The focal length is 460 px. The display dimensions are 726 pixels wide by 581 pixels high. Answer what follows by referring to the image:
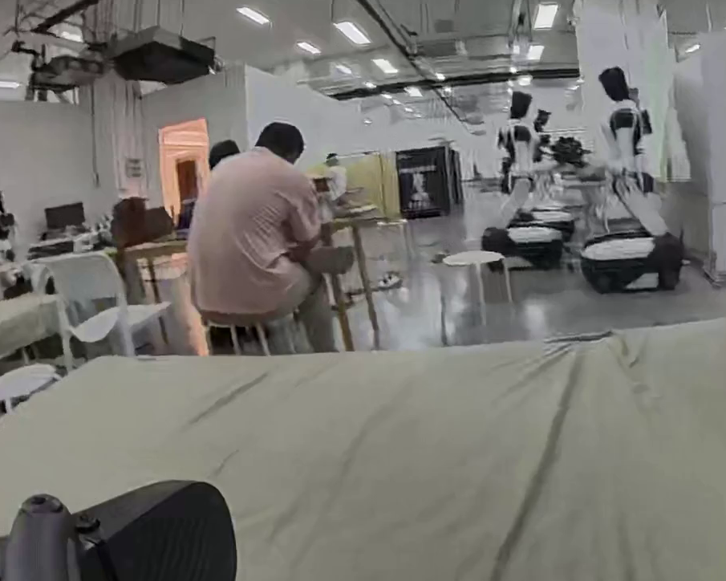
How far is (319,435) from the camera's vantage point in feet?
2.651

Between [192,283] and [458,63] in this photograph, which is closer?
[192,283]

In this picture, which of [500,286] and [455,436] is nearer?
[455,436]

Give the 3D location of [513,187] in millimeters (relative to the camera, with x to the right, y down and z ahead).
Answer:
(1254, -881, 3659)

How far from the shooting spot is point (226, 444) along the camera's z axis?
2.687 ft

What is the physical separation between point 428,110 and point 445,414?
7737mm

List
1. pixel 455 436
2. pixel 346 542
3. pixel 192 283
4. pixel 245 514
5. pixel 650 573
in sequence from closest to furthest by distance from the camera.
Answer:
pixel 650 573 < pixel 346 542 < pixel 245 514 < pixel 455 436 < pixel 192 283

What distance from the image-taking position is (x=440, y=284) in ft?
12.515

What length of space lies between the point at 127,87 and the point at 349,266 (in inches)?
282.86

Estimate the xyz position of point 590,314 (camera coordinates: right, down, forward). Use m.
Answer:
(1.302, 0.151, 2.412)

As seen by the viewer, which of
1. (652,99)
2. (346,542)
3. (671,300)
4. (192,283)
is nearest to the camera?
(346,542)

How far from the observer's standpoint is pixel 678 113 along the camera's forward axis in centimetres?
285.1

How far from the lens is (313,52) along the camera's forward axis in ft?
25.701

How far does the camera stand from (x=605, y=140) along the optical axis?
100.19 inches

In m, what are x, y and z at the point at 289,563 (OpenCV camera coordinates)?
(-0.109, 0.334, 0.510)

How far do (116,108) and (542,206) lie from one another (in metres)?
6.987

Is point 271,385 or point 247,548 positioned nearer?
point 247,548

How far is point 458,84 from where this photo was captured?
7.351 m

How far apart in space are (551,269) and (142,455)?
3.478 metres

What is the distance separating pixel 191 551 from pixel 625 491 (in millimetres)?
588

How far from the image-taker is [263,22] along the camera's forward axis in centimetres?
763.4

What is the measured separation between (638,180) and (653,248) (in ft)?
1.598

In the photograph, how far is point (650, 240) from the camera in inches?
99.74
